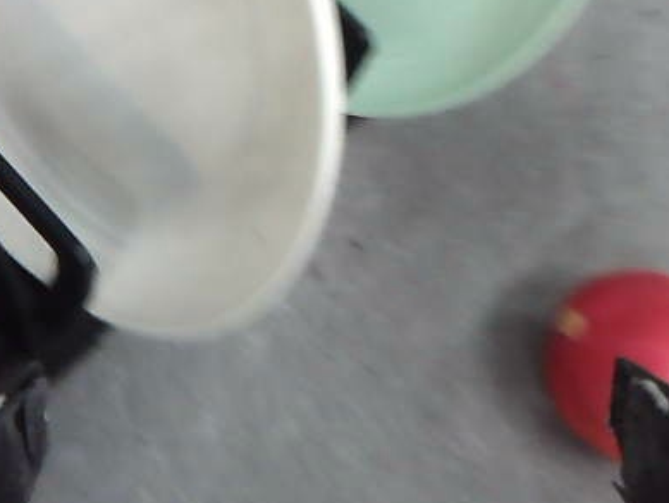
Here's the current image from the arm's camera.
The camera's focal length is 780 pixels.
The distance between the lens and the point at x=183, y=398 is 31.7 cm.
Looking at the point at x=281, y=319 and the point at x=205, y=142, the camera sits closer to the point at x=205, y=142.
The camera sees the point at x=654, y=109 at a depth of 44.1 cm.
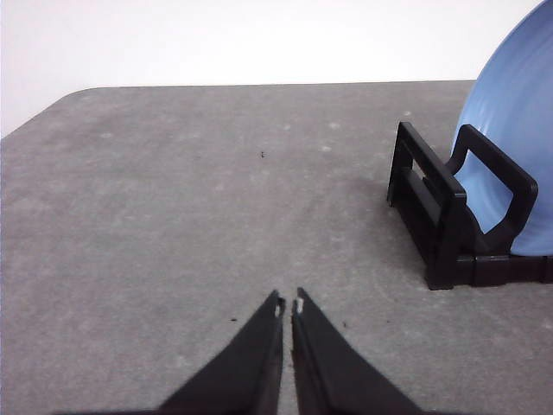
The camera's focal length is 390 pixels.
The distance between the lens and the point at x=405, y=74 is 68.5 cm.
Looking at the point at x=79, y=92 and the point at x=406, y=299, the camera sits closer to the point at x=406, y=299.
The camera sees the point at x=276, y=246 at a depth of 32.4 cm.
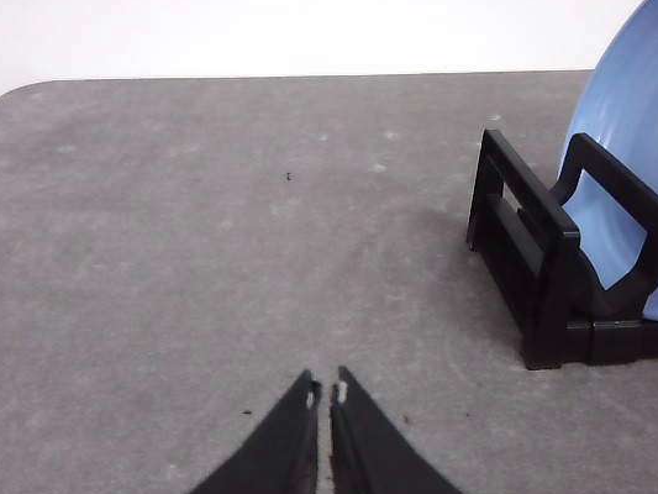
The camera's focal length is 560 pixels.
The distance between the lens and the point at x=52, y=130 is 57.2 cm.
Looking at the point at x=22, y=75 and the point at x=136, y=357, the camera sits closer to the point at x=136, y=357.
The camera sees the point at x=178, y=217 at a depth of 41.4 cm.
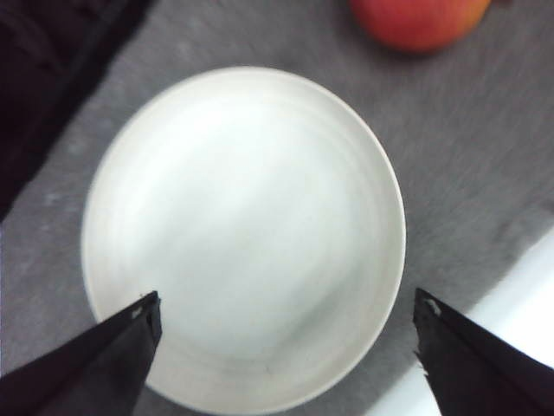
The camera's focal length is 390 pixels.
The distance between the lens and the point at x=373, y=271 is 22.5 cm.
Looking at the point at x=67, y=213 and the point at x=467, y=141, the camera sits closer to the point at x=467, y=141.
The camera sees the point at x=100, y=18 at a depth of 27.7 cm.
